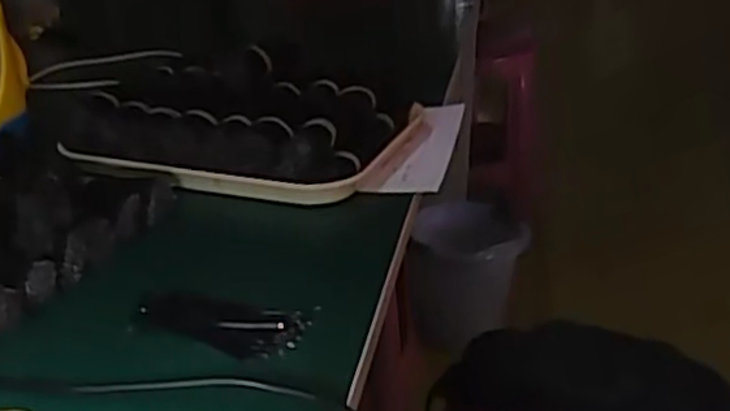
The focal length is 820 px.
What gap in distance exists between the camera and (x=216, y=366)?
1.464 ft

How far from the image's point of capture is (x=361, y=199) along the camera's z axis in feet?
2.182

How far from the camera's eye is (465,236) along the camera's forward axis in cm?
163.4

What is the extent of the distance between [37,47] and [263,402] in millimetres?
876

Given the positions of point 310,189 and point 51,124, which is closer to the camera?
point 310,189

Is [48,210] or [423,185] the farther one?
[423,185]

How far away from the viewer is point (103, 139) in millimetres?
695

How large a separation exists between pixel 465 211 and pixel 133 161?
43.14 inches

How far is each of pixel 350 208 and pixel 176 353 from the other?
0.241 m

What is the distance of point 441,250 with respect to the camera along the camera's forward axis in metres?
1.588

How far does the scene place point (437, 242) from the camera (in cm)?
159.7

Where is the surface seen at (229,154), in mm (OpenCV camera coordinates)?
(-108, -41, 647)

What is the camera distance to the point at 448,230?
5.310 ft

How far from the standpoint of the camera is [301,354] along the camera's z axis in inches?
18.46

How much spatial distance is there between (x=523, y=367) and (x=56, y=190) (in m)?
0.472

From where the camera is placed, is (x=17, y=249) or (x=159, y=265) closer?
(x=17, y=249)

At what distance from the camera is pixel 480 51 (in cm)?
204.7

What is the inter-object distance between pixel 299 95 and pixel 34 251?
1.039 feet

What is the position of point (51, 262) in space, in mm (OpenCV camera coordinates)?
(-205, 37, 518)

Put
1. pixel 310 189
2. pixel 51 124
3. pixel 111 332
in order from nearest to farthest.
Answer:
1. pixel 111 332
2. pixel 310 189
3. pixel 51 124

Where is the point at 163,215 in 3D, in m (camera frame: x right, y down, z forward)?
(-0.157, 0.007, 0.624)

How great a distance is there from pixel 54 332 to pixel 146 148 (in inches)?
8.99

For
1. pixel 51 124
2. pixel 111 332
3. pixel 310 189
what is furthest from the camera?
pixel 51 124
